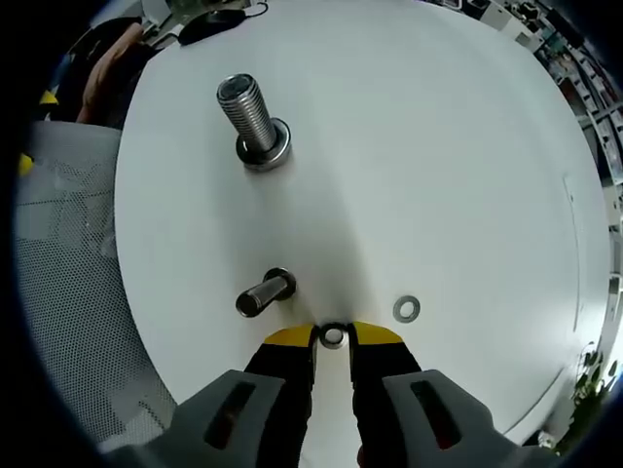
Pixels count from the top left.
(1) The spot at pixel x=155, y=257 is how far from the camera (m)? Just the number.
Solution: 0.131
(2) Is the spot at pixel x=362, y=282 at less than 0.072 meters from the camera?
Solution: no
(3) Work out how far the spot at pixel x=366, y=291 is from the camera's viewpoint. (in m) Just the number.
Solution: 0.133
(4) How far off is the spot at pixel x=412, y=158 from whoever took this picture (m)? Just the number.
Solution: 0.141
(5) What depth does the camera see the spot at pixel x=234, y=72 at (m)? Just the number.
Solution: 0.147
